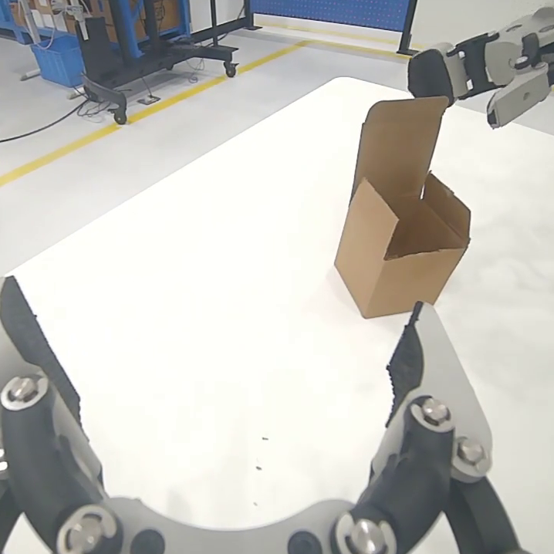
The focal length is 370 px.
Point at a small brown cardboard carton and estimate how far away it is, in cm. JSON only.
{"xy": [407, 230], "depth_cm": 38.9}
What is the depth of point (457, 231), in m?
0.33
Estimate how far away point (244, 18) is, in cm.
348.1
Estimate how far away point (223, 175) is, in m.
0.56
